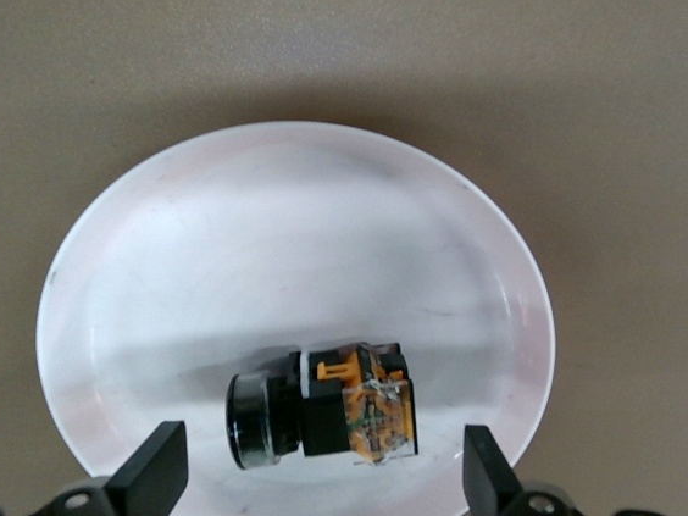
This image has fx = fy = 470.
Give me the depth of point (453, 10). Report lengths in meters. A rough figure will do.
0.15 m
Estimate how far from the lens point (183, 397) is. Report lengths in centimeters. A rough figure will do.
19 cm
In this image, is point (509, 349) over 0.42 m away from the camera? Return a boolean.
false
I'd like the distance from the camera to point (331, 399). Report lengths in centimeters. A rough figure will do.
16 cm
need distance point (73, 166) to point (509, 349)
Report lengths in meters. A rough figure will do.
0.17 m
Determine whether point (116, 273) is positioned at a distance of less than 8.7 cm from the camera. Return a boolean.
false
